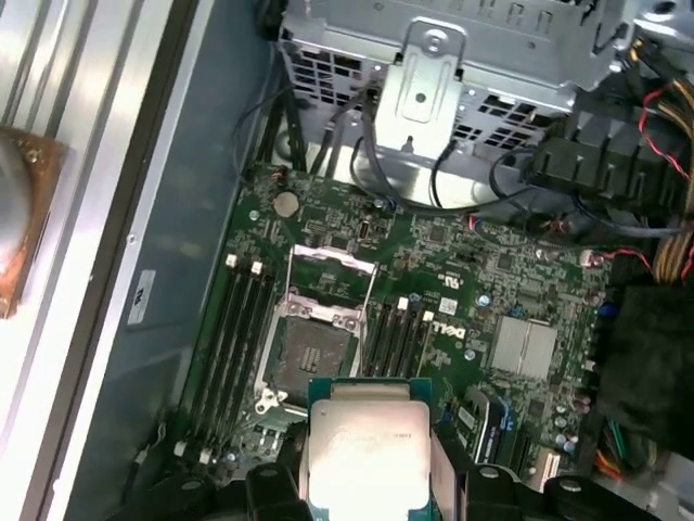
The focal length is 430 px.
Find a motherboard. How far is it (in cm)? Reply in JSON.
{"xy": [336, 284], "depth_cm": 34.3}
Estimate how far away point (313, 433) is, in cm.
15.0
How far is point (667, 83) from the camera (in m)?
0.25
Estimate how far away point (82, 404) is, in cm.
19.1
